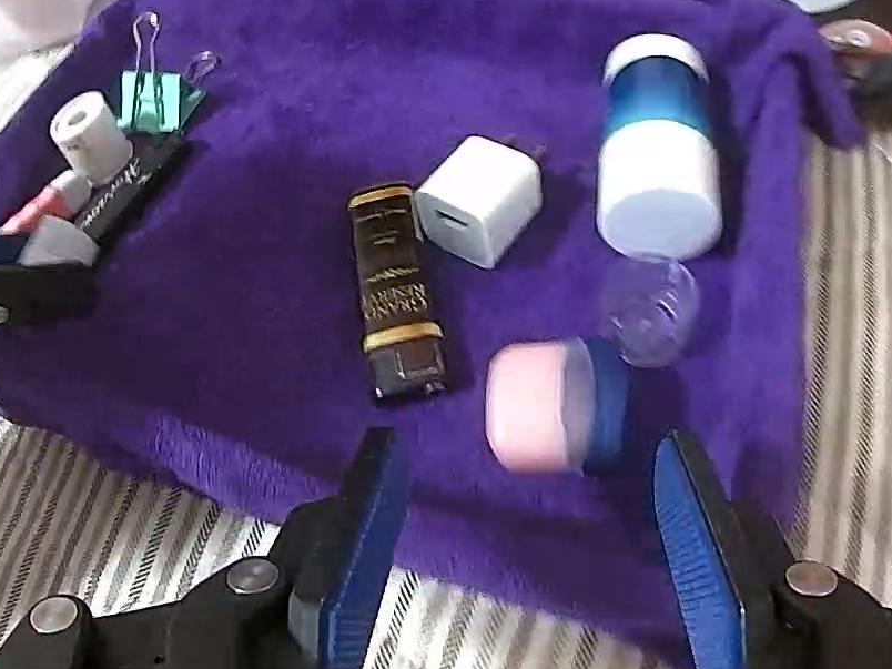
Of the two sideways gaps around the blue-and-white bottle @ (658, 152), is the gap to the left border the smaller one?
no

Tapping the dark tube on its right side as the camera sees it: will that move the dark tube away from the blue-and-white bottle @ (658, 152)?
yes

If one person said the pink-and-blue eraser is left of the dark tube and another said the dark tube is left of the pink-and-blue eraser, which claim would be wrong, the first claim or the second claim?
the first claim

